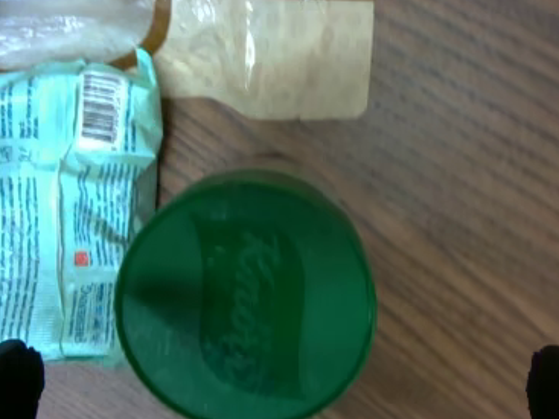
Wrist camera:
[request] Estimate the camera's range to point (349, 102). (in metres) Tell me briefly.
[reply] The camera is separated from point (349, 102) by 0.191 m.
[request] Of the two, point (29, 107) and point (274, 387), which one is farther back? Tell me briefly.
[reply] Of point (29, 107) and point (274, 387), the more remote from the camera is point (29, 107).
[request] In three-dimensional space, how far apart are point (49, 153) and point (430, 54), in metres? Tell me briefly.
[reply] Point (49, 153) and point (430, 54) sit about 0.150 m from each other.
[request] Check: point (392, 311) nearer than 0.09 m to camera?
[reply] No
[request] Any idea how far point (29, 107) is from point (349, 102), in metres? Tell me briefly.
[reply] Measured in 3D, the distance from point (29, 107) to point (349, 102) is 0.116 m.
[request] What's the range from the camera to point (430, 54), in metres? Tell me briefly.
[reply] The distance between the lens and point (430, 54) is 0.192 m.
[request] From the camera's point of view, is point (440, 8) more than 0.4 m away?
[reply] No
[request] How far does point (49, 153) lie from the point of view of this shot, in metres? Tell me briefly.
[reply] From where the picture was taken, point (49, 153) is about 0.181 m away.
